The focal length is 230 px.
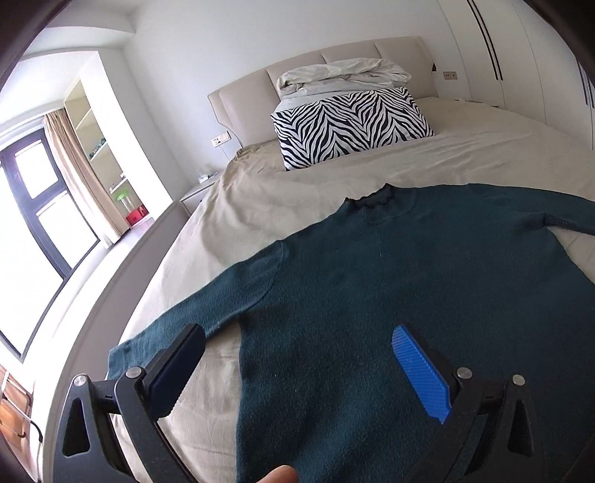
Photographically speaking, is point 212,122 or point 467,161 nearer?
point 467,161

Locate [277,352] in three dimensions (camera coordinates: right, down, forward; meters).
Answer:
(-0.022, 0.108, 0.244)

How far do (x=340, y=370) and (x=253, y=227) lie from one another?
397 mm

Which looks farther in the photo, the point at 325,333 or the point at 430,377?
the point at 325,333

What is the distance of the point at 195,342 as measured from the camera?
98mm

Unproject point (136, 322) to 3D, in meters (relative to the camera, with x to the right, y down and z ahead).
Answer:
(-0.363, 0.148, 0.407)

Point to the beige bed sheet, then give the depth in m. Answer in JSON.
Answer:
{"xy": [268, 193], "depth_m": 0.670}

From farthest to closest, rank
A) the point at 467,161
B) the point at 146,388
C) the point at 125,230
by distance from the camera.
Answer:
the point at 125,230 > the point at 467,161 > the point at 146,388

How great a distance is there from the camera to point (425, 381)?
68 mm

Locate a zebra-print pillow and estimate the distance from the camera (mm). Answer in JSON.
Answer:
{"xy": [350, 126], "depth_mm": 701}

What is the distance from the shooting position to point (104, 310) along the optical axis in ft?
2.773

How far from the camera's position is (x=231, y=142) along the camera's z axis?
1.738m

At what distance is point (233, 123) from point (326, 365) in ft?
6.059

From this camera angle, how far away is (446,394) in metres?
0.053

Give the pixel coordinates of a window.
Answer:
(41, 208)

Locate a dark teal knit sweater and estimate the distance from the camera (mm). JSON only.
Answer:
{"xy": [391, 282], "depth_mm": 264}

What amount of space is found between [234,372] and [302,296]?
0.132m

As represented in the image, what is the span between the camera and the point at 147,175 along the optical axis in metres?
1.541

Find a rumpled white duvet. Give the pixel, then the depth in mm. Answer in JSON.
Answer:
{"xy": [342, 78], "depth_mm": 751}

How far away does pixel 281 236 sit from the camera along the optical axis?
0.450 metres

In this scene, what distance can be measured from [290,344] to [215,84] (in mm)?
2036

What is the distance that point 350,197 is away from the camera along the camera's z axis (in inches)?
18.41

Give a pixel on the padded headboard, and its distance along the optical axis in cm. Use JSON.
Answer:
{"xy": [242, 97], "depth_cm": 139.2}
